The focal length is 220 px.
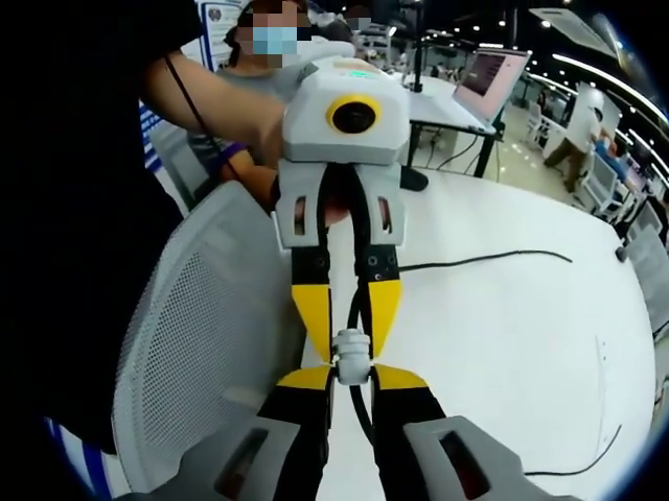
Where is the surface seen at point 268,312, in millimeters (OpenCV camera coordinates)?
(-104, 73, 284)

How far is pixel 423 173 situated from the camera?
1.581ft

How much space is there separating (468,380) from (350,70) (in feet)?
1.07

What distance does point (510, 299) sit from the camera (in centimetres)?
28.1

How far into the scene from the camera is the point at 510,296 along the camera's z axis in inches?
11.14

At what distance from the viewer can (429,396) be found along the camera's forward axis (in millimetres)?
66

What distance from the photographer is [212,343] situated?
0.21 meters

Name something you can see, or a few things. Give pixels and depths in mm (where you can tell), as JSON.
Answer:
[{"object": "gland", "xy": [353, 354], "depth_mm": 113}, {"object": "cable", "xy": [363, 410]}]

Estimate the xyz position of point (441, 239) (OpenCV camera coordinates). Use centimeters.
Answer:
(17.1, -3.5, 35.9)

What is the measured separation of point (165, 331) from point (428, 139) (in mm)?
2690

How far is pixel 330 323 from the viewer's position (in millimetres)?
124

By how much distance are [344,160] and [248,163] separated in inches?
15.84

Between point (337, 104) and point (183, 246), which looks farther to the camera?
point (183, 246)

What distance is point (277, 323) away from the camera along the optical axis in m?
0.29

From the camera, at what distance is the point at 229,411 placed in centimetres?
19.5

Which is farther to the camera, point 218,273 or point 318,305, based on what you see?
point 218,273

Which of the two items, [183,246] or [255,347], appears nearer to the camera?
[183,246]

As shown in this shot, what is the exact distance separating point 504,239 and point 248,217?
0.46 m
